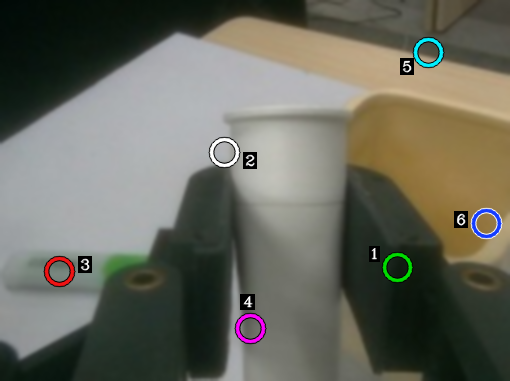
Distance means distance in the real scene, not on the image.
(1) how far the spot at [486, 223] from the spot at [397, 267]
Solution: approx. 17.9 cm
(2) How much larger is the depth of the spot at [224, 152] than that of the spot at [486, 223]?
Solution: approx. 15.7 cm
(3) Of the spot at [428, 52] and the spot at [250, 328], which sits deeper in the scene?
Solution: the spot at [428, 52]
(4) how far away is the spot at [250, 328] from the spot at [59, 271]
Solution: approx. 25.9 cm
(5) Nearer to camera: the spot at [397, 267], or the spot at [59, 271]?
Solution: the spot at [397, 267]
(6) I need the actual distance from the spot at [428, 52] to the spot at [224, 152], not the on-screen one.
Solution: approx. 145.2 cm
